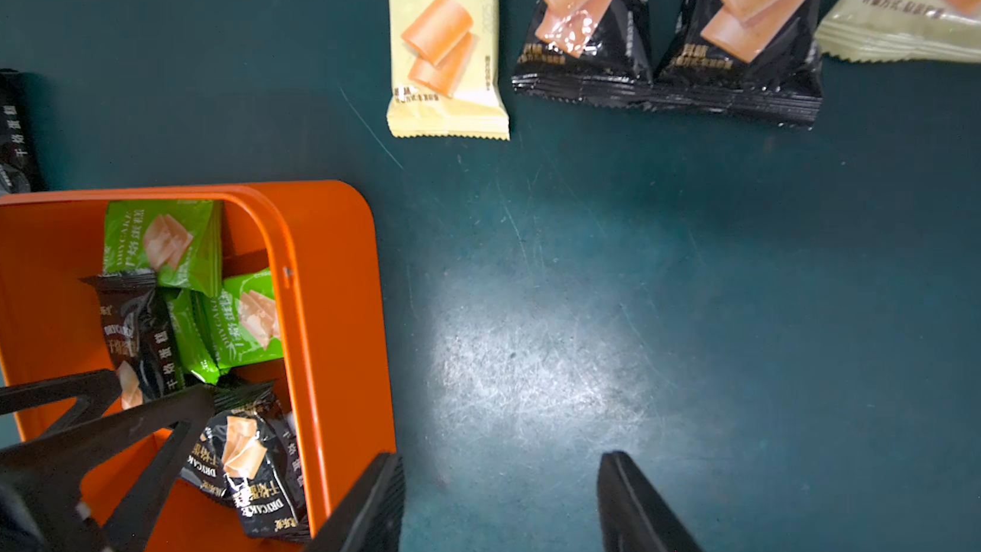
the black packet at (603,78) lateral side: right
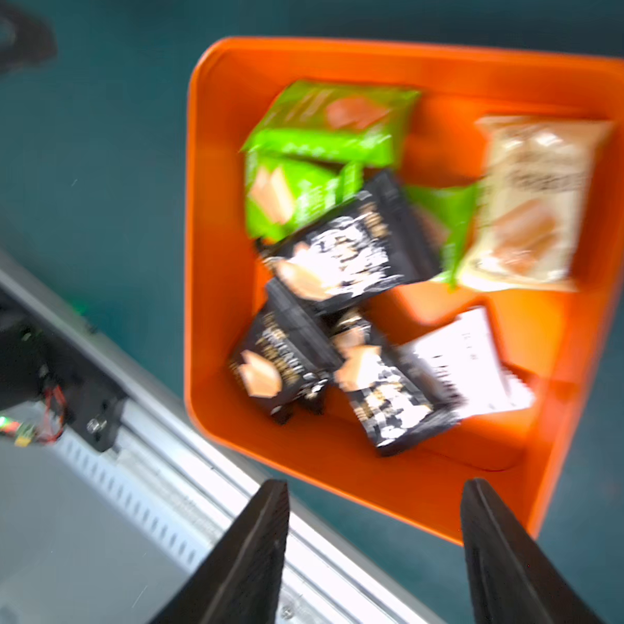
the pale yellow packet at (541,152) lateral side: right
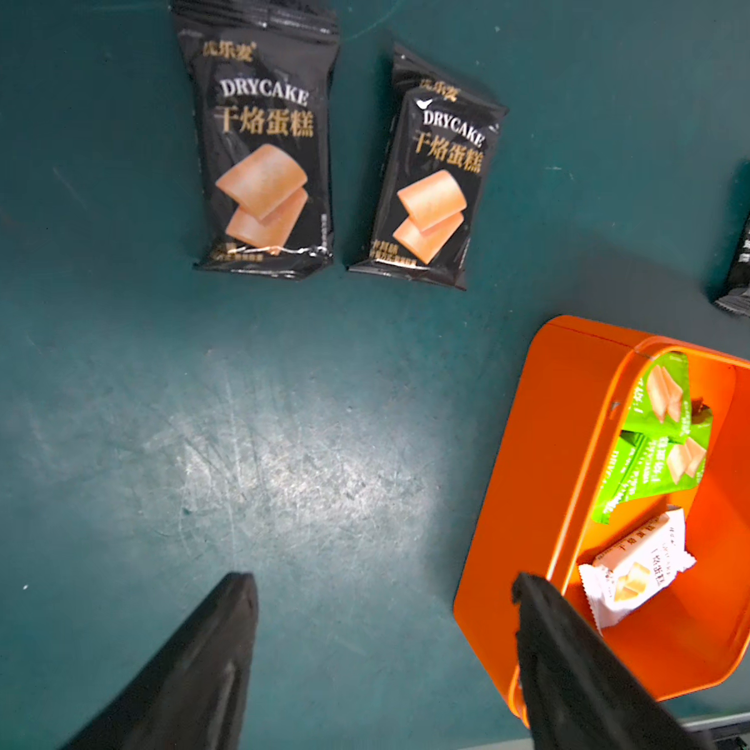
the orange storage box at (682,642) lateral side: right
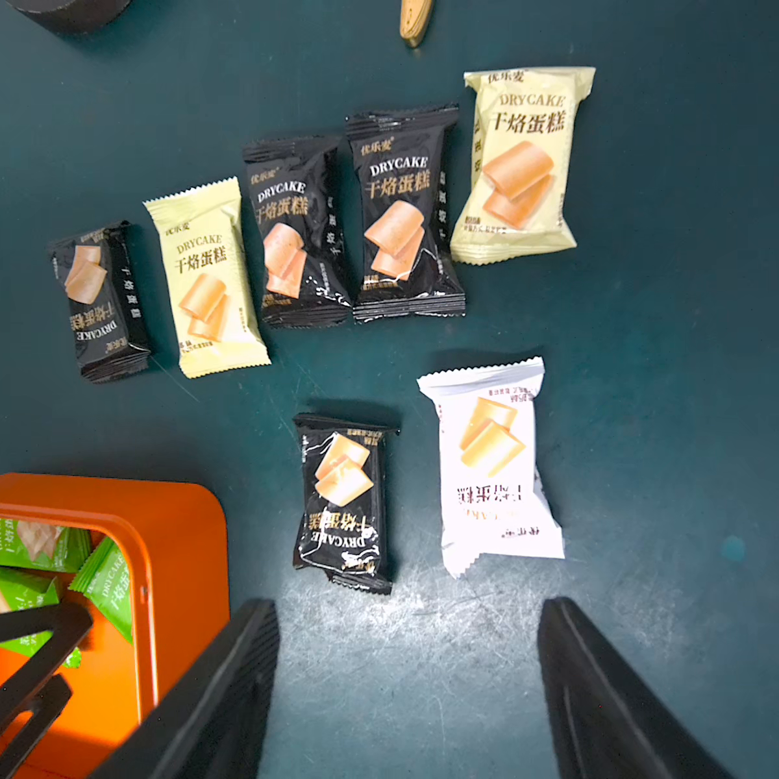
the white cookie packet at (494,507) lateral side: right
